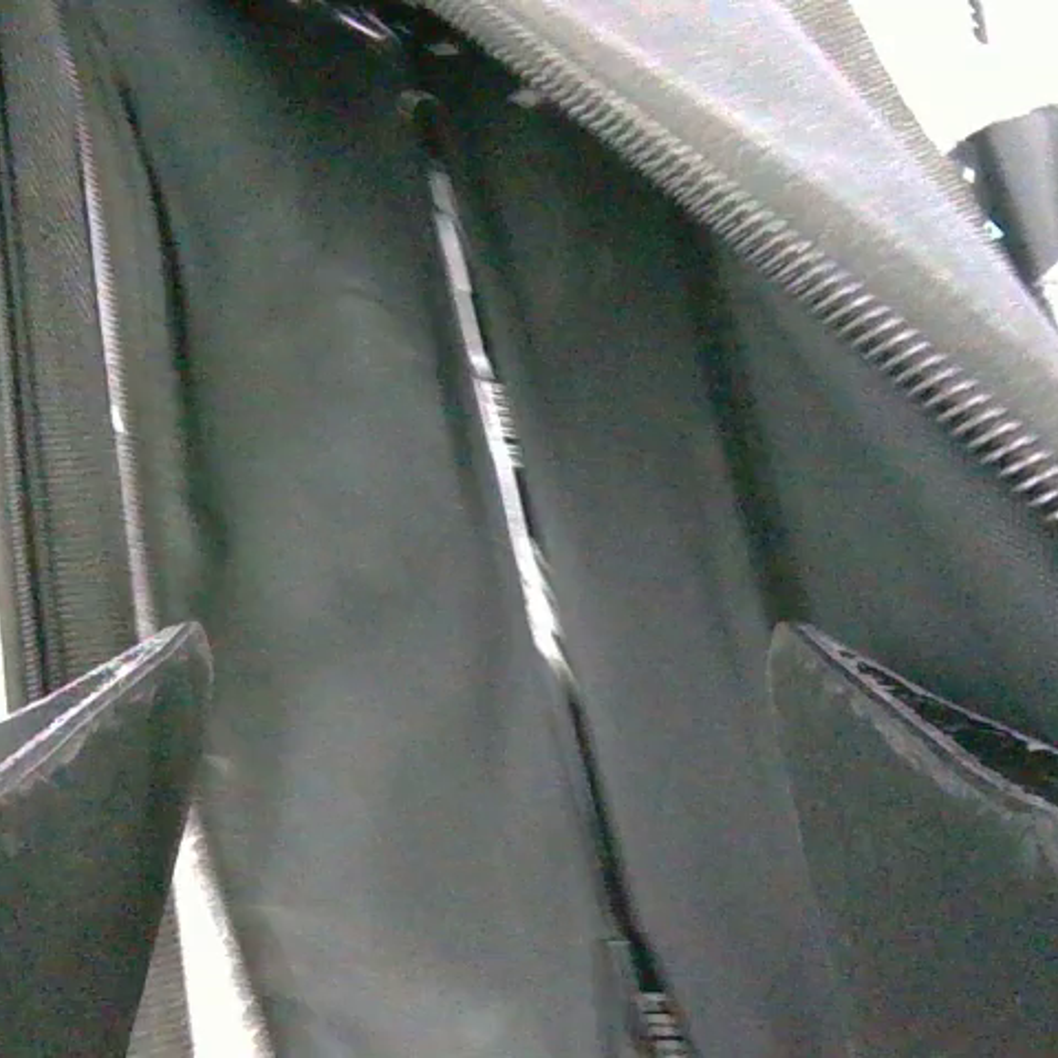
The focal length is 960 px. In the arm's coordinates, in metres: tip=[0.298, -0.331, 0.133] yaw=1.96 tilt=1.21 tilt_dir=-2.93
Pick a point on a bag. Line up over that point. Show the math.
Bag: pixel (1012, 821)
Where the gripper would land: (332, 708)
Gap right in the image ≈ 0.013 m
Gap up in the image ≈ -0.025 m
Image right, in the arm's axes = (cos(yaw), sin(yaw)) = (cos(1.96), sin(1.96)) = (-0.379, 0.925)
Image up, in the arm's axes = (-sin(yaw), cos(yaw)) = (-0.925, -0.379)
Move = gap right * image right + gap up * image up = 0.013 * (-0.379, 0.925) + (-0.025) * (-0.925, -0.379) = (0.018, 0.021) m
New position = tip + move = (0.298, -0.331) + (0.018, 0.021) = (0.316, -0.310) m
Distance to move = sqrt(0.018^2 + 0.021^2) = 0.028 m
Lined up before moving (within 0.02 m)? 0.028 >= 0.02, so no
